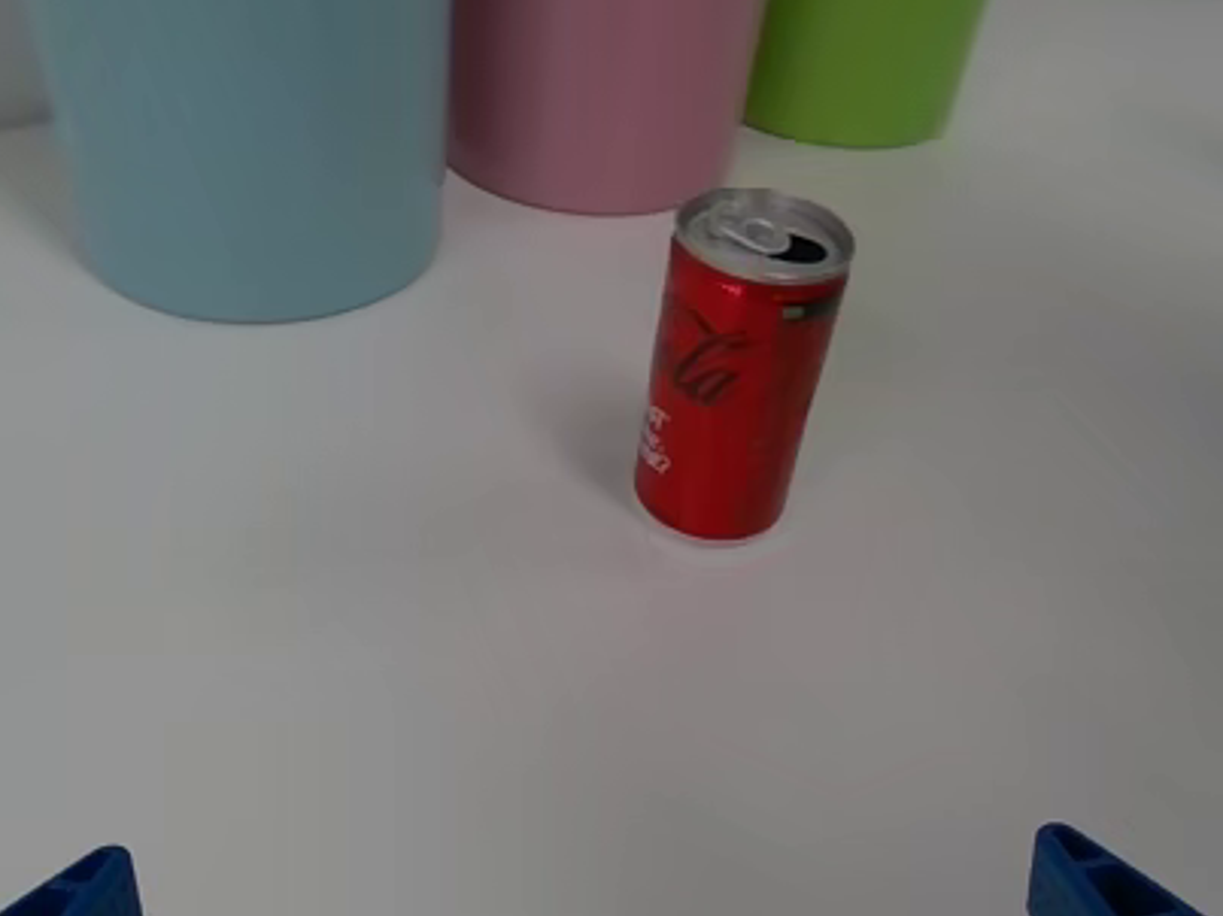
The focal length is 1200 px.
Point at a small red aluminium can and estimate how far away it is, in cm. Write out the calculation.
Location: (735, 365)
Endpoints: (694, 539), (774, 193)
Size in pixels = √((774 − 694)² + (539 − 193)²) = 355 px
Actual size ≈ 11.1 cm
Distance from the camera = focal length × actual size / size in pixels = 1200 × 11.1 / 355 = 37.5 cm
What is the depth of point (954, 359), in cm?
49.3
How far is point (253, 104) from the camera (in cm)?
40.8
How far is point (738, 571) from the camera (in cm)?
38.5
